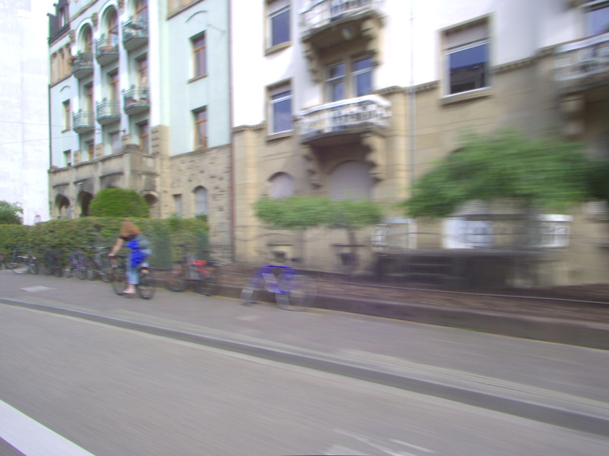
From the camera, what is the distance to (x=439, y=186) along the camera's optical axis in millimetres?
6296

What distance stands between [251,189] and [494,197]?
39.3ft

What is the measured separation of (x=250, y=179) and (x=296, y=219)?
316 inches

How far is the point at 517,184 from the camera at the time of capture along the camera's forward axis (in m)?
5.49

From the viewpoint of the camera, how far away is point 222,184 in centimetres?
1751

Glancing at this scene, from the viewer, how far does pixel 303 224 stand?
8590 millimetres

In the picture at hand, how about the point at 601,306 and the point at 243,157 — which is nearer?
the point at 601,306

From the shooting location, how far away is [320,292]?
7291 mm

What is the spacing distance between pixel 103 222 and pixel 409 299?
406 inches

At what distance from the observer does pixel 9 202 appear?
3609cm

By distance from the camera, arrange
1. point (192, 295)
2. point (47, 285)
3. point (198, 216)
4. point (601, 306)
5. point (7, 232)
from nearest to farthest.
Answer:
point (601, 306), point (192, 295), point (47, 285), point (198, 216), point (7, 232)

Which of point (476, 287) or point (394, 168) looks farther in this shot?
point (394, 168)

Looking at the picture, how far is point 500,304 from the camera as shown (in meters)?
5.58

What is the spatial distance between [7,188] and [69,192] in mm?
22313

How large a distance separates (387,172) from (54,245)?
11576 mm

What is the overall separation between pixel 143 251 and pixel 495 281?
7.67 meters

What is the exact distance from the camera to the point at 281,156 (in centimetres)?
1544

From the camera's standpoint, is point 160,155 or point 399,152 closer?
point 399,152

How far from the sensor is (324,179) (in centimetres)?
1363

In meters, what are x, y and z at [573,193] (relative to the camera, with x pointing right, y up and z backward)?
(3.81, 0.48, -5.11)

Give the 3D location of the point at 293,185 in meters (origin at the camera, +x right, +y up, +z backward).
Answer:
(-0.45, 1.66, -15.33)

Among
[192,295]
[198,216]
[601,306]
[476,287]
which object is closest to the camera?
[601,306]

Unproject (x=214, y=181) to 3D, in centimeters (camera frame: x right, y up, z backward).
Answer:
(-418, 211, -1781)
